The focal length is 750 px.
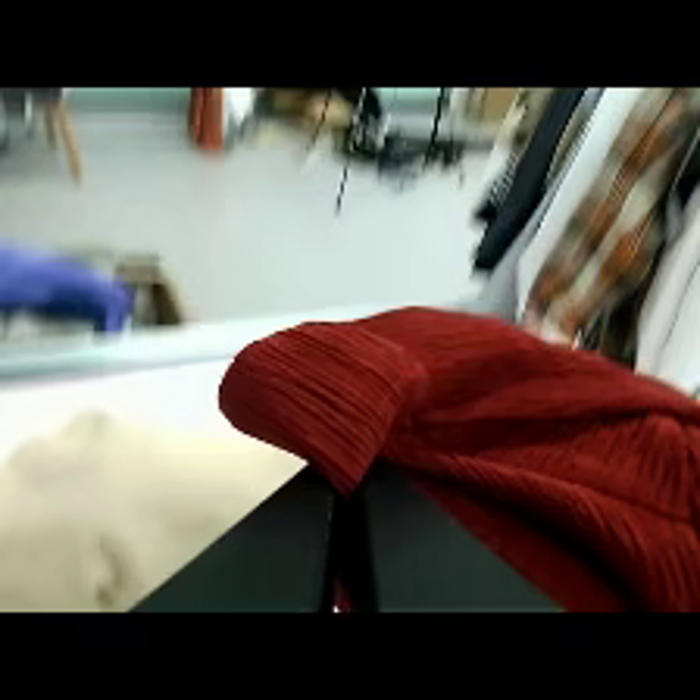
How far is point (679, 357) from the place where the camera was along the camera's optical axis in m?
0.945

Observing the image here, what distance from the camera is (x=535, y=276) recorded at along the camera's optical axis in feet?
3.583

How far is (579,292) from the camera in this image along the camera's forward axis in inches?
40.11

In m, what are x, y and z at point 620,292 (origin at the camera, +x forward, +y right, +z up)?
(0.990, 0.387, 0.092)

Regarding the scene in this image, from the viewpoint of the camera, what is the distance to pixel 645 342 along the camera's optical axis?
0.985 meters

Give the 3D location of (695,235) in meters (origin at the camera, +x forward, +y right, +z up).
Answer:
(0.894, 0.439, 0.150)

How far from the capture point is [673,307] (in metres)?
0.946

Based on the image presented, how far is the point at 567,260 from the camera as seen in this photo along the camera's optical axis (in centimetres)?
103.6

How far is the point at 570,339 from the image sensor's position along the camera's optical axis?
3.407 ft

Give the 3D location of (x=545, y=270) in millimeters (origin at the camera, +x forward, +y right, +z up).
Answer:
(1074, 313, 131)

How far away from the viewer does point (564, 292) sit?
1046mm

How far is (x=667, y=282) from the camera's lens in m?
0.941
